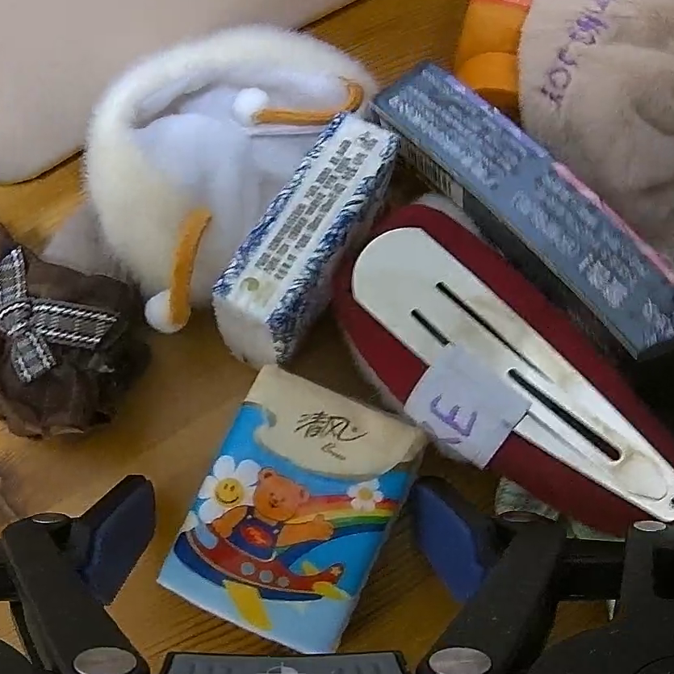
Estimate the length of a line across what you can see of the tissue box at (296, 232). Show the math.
Real span ≈ 2.2 cm
Endpoints: (265, 212), (339, 261)
Span in the image = sqrt((339 - 265)^2 + (261 - 212)^2) = 89 px
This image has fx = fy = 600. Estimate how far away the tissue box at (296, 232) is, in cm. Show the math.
Depth = focal length * real span / span in the image = 600 * 2.2 / 89 = 14.8 cm
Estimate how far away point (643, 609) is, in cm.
6.4
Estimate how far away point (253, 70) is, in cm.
17.5
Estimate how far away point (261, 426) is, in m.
0.149
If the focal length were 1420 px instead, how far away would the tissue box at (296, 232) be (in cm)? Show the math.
Depth = focal length * real span / span in the image = 1420 * 2.2 / 89 = 35.1 cm
